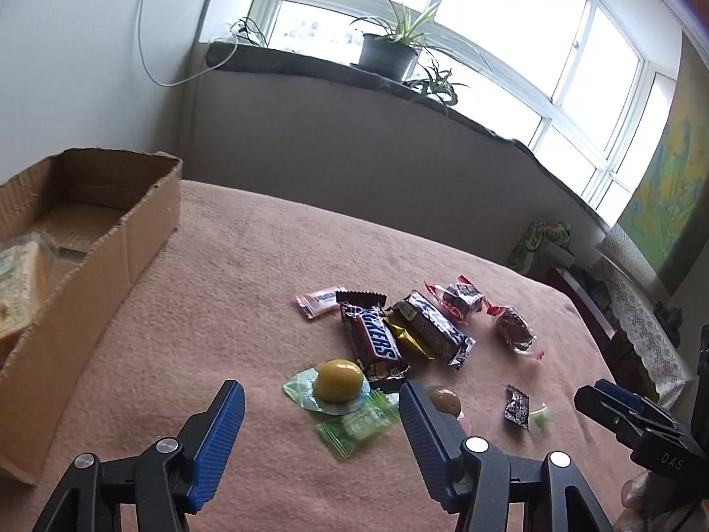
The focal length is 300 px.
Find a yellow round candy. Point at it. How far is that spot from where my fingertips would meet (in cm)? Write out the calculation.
Where the fingertips would meet: at (321, 386), depth ≈ 13.1 cm
Yellow round candy: at (340, 378), depth ≈ 17.0 cm
Forward = object depth - fingertip depth = 17.0 - 13.1 = 3.9 cm
Right of the fingertips ≈ 1.1 cm
Down from the fingertips ≈ 0.6 cm
Total distance = √(forward² + right² + down²) = √(3.9² + 1.1² + 0.6²) = 4.1 cm
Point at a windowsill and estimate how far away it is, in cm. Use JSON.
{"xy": [247, 58], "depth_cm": 50.3}
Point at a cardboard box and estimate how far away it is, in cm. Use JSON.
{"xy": [110, 207], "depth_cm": 23.9}
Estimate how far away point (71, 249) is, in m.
0.184
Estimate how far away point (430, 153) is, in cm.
68.1
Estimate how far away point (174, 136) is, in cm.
60.3
